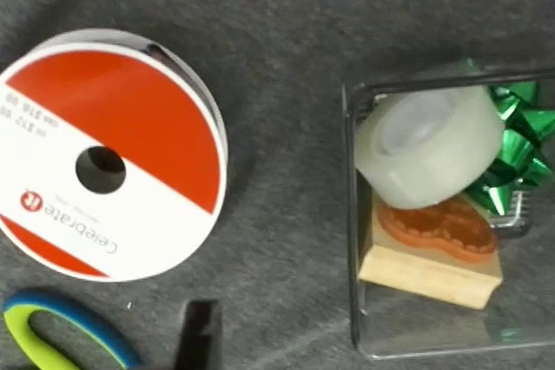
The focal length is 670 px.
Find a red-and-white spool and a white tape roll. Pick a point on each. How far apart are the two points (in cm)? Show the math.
Red-and-white spool: at (101, 107), depth ≈ 25.6 cm
White tape roll: at (430, 132), depth ≈ 22.9 cm
Offset in the image plane ≈ 12.1 cm
Depth offset = 25.6 − 22.9 = 2.7 cm
Total distance = √(offset in the image plane² + depth offset²) = √(12.1² + 2.7²) = 12.4 cm
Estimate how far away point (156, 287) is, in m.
0.32
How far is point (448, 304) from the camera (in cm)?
26.9
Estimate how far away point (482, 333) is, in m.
0.26
